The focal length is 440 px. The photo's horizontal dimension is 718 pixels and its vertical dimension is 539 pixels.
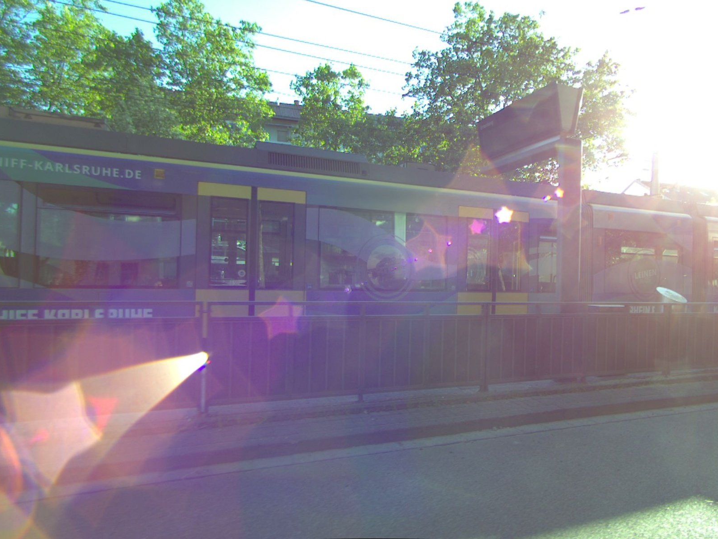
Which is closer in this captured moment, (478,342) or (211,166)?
(478,342)

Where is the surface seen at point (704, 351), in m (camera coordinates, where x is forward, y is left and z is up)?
(5.97, -4.84, -1.09)

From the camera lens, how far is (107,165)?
591 cm

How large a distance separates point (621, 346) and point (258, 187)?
5.34 meters

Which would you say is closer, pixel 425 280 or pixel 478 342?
pixel 478 342

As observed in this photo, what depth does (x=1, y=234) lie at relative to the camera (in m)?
5.53

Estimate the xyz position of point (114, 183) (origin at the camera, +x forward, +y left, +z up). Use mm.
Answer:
(5977, 3215, 1082)

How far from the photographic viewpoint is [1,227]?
18.1ft

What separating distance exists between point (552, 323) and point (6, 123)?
7.10m

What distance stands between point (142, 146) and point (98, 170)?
0.65 meters

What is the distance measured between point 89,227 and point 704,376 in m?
8.19

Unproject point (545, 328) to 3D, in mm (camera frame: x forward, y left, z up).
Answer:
(4995, -2155, -653)

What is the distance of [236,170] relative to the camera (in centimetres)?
645

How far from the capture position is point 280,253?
665 cm

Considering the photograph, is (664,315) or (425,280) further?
(425,280)

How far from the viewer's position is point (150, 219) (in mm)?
6076

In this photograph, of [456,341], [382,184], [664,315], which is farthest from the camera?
[382,184]

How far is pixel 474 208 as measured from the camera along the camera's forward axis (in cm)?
767

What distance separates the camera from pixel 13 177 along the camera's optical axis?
18.3 ft

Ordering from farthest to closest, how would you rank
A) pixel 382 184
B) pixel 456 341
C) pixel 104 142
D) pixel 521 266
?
pixel 521 266 → pixel 382 184 → pixel 104 142 → pixel 456 341

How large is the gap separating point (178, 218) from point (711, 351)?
7700 mm

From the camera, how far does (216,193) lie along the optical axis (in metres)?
6.40

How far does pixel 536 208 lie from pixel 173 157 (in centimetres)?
624
